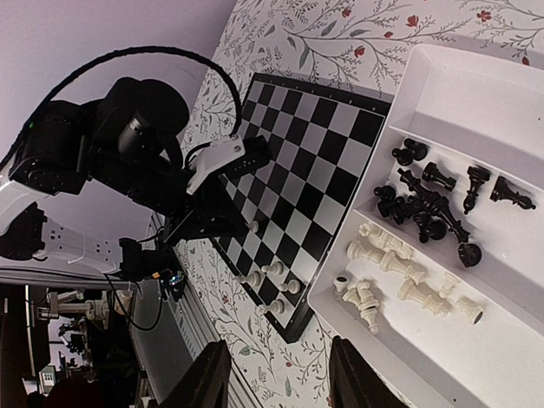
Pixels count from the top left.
Input: What's the range from the camera to the white chessmen at (393,263)? (Unit: cm) Roughly is fine.
Output: About 24 cm.
Input: Distance, the black chessmen at (429,205) to pixel (230,308)? (Unit: cm) Roughly is fine.
Output: About 35 cm.
Input: Pixel (515,213) is how far from the camera? (Unit: cm) Roughly is fine.
Output: About 17 cm.
Input: Pixel (480,227) closer than pixel (349,105)?
Output: Yep.
